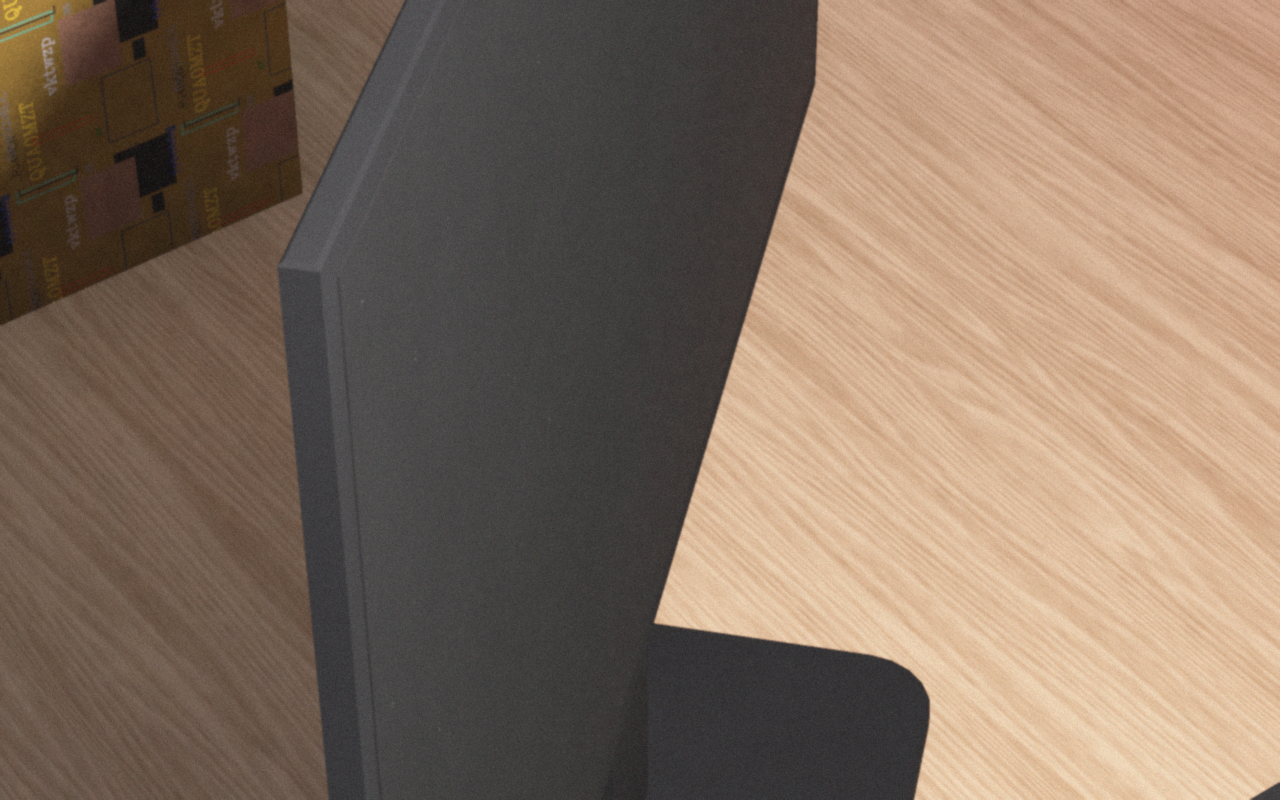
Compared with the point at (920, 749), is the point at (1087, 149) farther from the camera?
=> Yes
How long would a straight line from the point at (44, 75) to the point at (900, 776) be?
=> 44 cm
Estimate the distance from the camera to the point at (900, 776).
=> 115 cm
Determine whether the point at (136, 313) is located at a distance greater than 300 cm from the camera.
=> No
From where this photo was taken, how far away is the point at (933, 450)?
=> 130 cm
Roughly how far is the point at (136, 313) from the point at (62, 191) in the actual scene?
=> 6 cm
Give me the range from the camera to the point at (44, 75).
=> 130 cm
